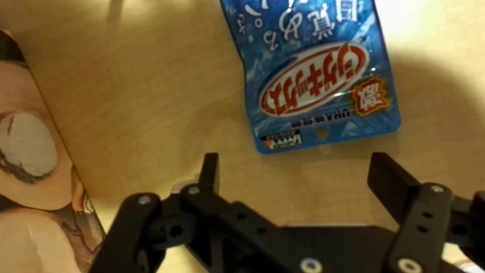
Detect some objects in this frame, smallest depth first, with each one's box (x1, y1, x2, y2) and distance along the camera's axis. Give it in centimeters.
blue candy packet: [221, 0, 401, 154]; 15.7 cm
magazine: [0, 31, 105, 273]; 19.7 cm

